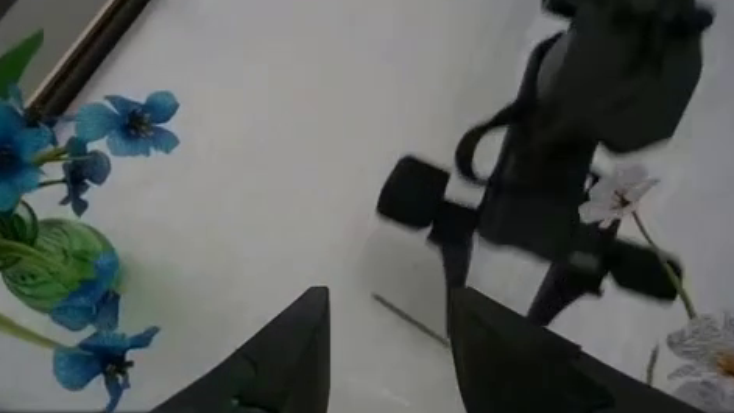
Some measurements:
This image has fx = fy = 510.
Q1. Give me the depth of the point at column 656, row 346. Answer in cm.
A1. 44.1

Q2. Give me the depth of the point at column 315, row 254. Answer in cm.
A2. 44.9

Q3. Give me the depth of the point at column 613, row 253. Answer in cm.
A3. 30.1

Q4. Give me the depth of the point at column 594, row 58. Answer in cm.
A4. 23.5

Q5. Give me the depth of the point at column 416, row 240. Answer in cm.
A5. 46.0

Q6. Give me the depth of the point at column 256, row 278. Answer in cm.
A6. 43.7

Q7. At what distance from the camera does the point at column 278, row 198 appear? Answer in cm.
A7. 46.4

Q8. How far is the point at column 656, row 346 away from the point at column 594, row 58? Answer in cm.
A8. 31.6

